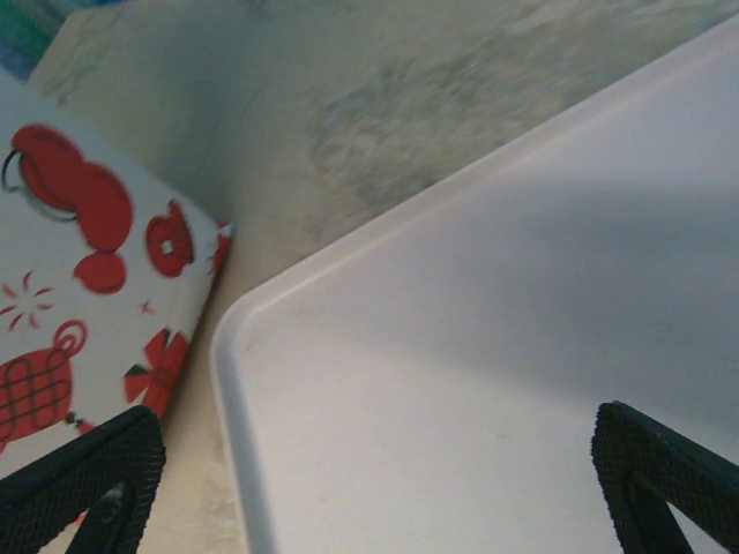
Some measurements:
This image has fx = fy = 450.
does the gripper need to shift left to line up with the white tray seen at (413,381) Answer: no
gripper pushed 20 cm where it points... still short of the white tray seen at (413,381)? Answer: no
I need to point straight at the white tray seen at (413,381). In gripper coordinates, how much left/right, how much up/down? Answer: right 1.9 cm, then down 7.9 cm
